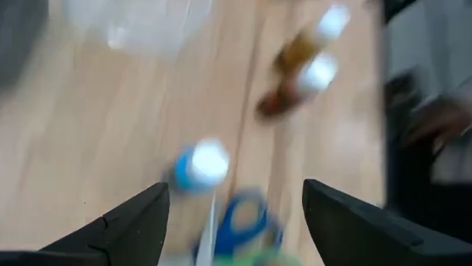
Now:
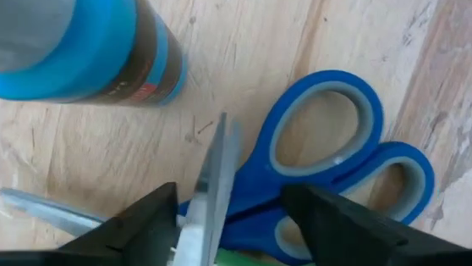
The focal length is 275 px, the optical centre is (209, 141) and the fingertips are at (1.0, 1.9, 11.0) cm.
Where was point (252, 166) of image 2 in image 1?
[224, 227]
